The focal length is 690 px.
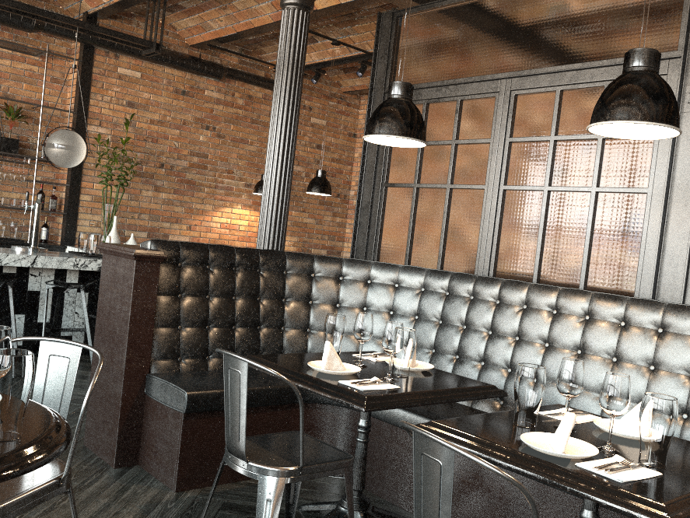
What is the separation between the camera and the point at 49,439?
1713mm

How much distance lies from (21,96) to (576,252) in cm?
648

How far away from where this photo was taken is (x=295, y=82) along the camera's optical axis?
478cm

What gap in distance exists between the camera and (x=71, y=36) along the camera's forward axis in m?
7.44

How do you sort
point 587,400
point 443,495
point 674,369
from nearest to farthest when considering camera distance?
point 443,495, point 674,369, point 587,400

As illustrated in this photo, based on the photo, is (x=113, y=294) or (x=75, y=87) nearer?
(x=113, y=294)

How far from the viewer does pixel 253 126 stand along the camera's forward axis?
30.5 ft

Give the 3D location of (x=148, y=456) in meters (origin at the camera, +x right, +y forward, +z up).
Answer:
(-1.02, 3.60, -1.03)

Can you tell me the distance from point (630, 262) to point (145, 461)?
279 centimetres

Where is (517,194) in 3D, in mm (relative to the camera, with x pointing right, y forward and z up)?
(1077, 4298, 400)

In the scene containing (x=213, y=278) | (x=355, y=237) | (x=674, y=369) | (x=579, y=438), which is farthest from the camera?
(x=355, y=237)

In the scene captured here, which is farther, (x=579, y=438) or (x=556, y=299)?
(x=556, y=299)

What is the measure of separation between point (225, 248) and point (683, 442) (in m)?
2.63

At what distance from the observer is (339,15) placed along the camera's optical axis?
744 cm

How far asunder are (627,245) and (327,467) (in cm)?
212

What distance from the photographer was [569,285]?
157 inches

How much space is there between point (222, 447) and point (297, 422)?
476 millimetres

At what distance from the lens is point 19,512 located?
2041 mm

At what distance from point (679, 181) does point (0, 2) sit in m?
5.28

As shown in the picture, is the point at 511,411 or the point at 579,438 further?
the point at 511,411

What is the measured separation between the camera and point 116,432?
3.60 m

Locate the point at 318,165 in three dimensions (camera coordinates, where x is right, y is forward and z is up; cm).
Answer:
(-39, 1009, 137)

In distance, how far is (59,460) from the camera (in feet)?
7.76
